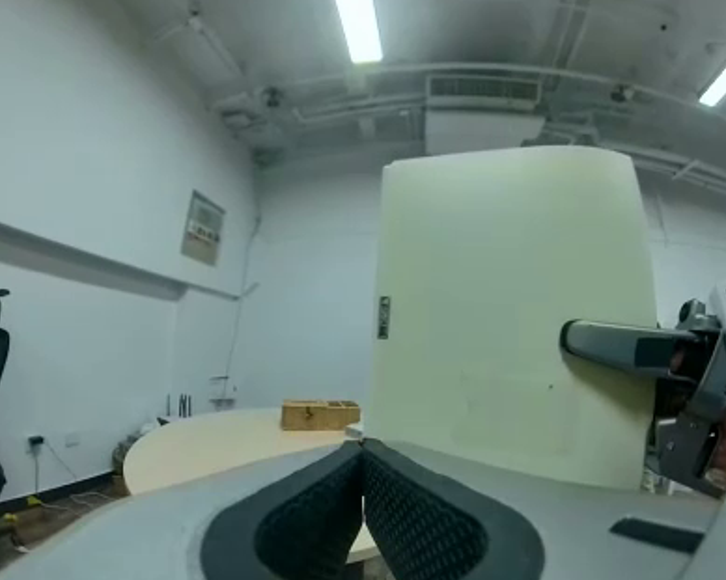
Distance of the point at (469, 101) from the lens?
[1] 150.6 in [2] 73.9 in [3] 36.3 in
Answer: [2] 73.9 in
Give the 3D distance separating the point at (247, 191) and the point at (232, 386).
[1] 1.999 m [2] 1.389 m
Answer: [1] 1.999 m
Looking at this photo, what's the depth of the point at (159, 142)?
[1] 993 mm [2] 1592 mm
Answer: [2] 1592 mm
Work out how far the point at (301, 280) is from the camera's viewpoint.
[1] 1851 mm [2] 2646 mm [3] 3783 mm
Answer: [2] 2646 mm
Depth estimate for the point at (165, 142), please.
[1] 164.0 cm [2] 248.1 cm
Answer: [1] 164.0 cm
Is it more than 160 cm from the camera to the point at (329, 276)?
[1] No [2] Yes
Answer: [2] Yes
